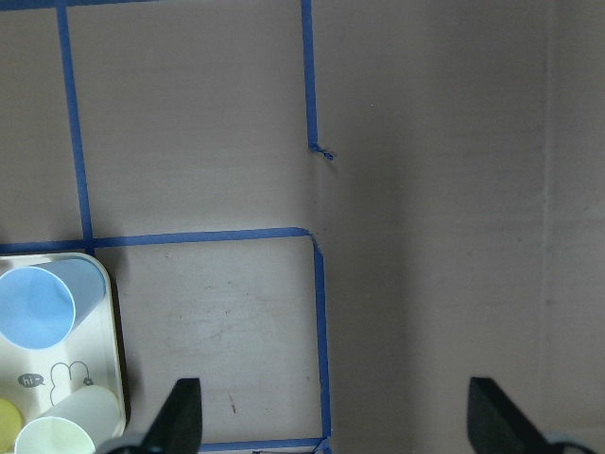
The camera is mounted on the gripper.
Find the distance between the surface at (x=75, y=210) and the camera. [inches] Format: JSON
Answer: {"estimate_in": 18.0}
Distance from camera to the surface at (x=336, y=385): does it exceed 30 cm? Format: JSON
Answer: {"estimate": true}
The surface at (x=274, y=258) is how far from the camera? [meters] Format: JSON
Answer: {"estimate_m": 0.463}
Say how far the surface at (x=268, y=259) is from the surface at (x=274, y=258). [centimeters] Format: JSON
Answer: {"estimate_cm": 0.6}
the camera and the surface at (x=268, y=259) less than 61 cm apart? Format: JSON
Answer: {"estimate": true}
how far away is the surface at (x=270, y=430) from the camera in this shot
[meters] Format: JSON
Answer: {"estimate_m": 0.489}
